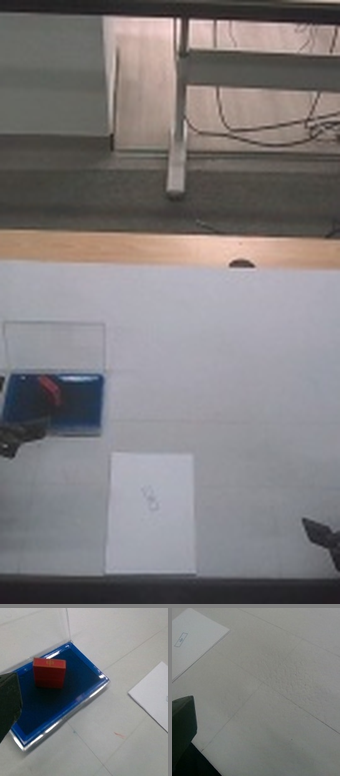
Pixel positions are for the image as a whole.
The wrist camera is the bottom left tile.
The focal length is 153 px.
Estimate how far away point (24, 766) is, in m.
0.155
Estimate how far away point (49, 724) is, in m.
0.166
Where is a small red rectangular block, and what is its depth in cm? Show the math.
Pixel: (50, 672)
Opposite edges: (33, 672), (65, 674)
Size in the image = √((65 − 33)² + (674 − 672)²) = 32 px
Real size ≈ 3.3 cm
Distance from the camera = focal length × real size / size in the image = 153 × 3.3 / 32 = 15.8 cm
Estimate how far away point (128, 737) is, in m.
0.192
